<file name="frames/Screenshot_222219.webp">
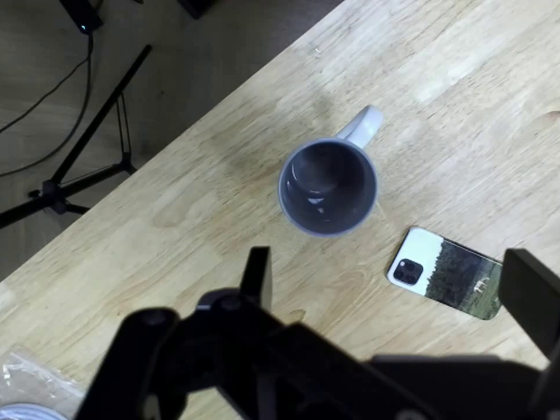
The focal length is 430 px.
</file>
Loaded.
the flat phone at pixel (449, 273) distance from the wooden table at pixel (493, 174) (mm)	126
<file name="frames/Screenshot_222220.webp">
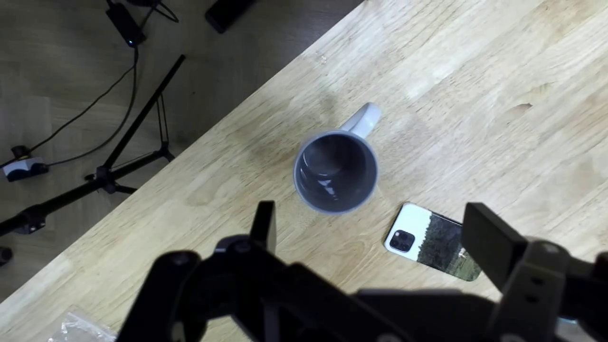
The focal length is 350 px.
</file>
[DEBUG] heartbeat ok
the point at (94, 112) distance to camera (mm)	1117
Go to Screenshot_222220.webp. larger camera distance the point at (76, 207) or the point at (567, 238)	point at (76, 207)
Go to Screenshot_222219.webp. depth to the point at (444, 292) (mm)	504
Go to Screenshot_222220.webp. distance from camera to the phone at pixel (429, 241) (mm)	489
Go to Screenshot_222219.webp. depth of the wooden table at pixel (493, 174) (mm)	475
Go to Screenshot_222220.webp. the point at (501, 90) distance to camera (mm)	455
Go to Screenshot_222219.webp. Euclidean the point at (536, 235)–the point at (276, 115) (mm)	339
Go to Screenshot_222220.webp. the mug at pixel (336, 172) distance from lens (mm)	465
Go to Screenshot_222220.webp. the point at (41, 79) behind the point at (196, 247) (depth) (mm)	607
